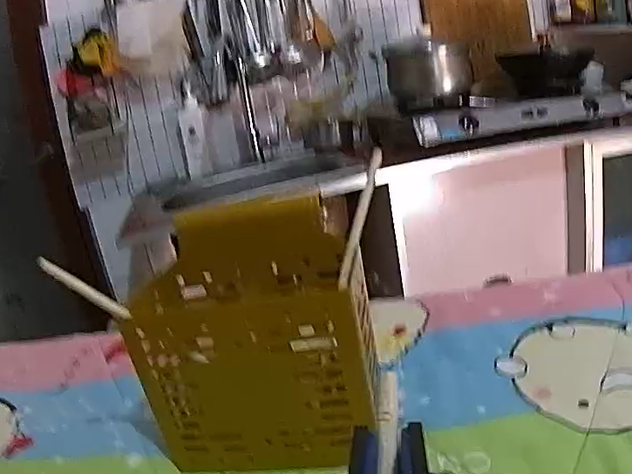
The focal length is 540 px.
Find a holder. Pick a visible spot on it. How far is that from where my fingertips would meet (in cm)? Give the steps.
Where the fingertips would meet: pixel (388, 446), depth ≈ 12.9 cm
Holder: pixel (252, 372), depth ≈ 31.9 cm
Forward = object depth - fingertip depth = 31.9 - 12.9 = 19.0 cm
Right of the fingertips ≈ -8.1 cm
Down from the fingertips ≈ 0.8 cm
Straight-line distance = sqrt(forward^2 + right^2 + down^2) = sqrt(19.0^2 + (-8.1)^2 + 0.8^2) = 20.7 cm
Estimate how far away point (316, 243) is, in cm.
36.2
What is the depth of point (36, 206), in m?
1.43
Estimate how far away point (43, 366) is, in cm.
51.7
